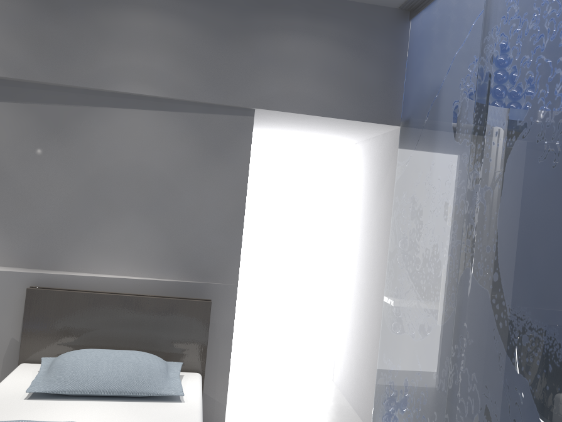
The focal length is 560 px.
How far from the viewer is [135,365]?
275 cm

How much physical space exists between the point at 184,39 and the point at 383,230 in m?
1.78

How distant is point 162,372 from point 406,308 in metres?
1.40

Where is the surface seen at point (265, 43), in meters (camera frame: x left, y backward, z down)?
(0.10, -3.43, -1.04)

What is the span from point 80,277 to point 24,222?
0.48 m

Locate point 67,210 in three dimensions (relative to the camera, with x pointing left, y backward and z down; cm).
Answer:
(128, -331, -1)

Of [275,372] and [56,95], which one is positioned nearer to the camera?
[56,95]

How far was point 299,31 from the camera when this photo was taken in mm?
3467

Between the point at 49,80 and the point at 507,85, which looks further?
the point at 49,80

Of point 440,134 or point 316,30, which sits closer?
point 440,134

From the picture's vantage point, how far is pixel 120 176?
11.0 ft

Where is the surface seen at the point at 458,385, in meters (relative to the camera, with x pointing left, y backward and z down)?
(-0.78, -2.47, 0.77)

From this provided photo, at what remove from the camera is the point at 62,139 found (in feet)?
10.8

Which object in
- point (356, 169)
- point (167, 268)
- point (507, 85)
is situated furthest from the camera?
point (356, 169)

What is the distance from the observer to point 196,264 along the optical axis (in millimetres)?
3429

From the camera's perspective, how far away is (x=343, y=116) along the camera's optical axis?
3.53 metres

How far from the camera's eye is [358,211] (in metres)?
4.40

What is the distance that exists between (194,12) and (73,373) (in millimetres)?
2146

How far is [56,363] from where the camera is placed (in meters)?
2.71

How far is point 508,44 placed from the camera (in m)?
2.32

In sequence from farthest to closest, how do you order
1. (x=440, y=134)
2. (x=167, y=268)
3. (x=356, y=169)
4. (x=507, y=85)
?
(x=356, y=169), (x=167, y=268), (x=440, y=134), (x=507, y=85)

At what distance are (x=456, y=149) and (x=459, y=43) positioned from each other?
1.82 ft

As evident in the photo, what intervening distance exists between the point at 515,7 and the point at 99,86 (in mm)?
2252
